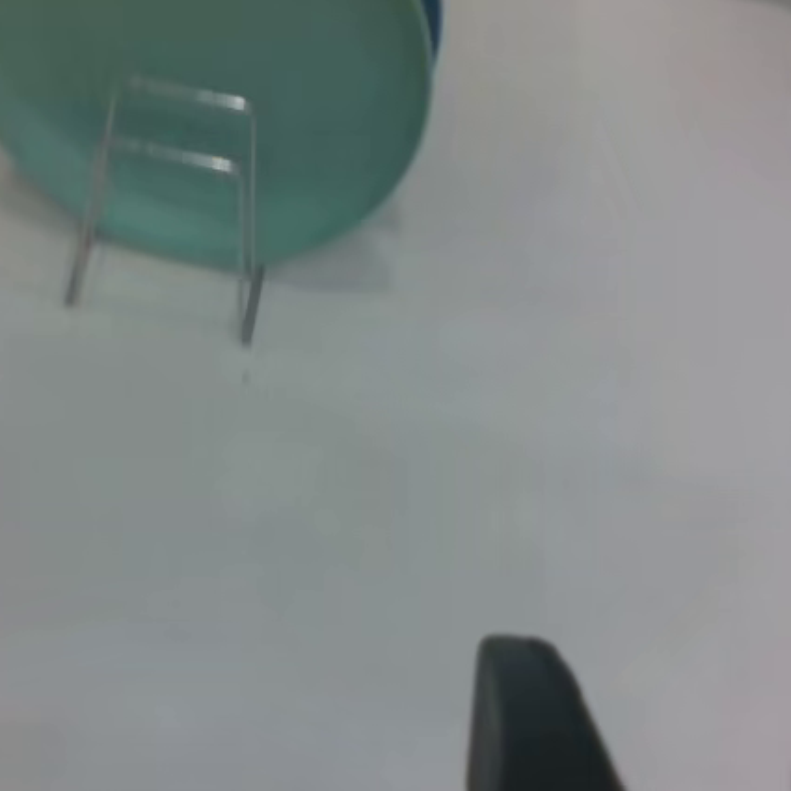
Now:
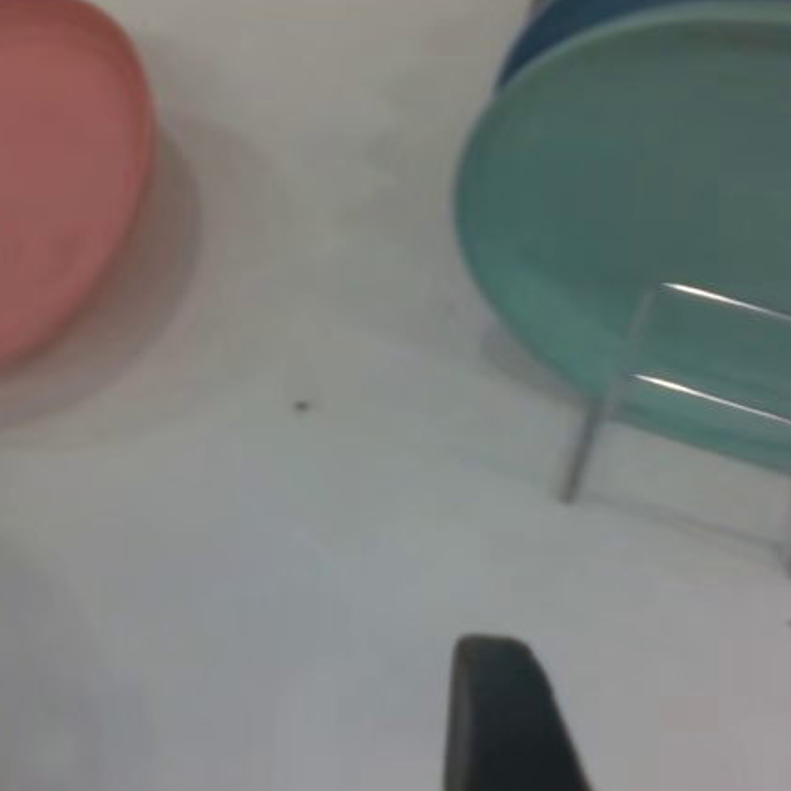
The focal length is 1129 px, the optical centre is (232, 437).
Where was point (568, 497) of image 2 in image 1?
[69, 301]
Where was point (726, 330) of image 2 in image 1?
[181, 151]
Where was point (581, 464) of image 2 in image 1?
[81, 275]
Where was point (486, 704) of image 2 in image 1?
on the gripper
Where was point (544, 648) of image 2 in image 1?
[60, 412]
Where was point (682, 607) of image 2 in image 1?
[165, 372]
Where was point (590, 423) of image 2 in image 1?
[86, 245]
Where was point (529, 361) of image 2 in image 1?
[32, 201]
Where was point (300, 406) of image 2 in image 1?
out of view
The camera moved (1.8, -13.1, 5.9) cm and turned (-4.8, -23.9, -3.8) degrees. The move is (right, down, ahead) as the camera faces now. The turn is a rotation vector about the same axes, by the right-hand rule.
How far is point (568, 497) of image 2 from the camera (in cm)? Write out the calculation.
Match in image 1: (69, 301)
Lens distortion: small
Corrected for the turn = (69, 301) rotated by (4.8, 23.9, 3.8) degrees = (563, 202)
Parallax in y = 202 − 497 = -295 px
Pixels from centre = 202 − 437 = -235 px
Depth = (focal length × move down − pixels from centre × move ahead) ÷ parallax = (1129 × (-13.1) − (-235) × 5.9) ÷ (-295) = (-14789.9 − (-1386.5)) ÷ (-295) = -13403.4 ÷ (-295) = 45.4 cm
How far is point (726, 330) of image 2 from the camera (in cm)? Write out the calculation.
Match in image 1: (181, 151)
Lens distortion: small
Corrected for the turn = (181, 151) rotated by (4.8, 23.9, 3.8) degrees = (703, 34)
Parallax in y = 34 − 330 = -296 px
Pixels from centre = 34 − 437 = -403 px
Depth = (focal length × move down − pixels from centre × move ahead) ÷ parallax = (1129 × (-13.1) − (-403) × 5.9) ÷ (-296) = (-14789.9 − (-2377.7)) ÷ (-296) = -12412.2 ÷ (-296) = 41.9 cm
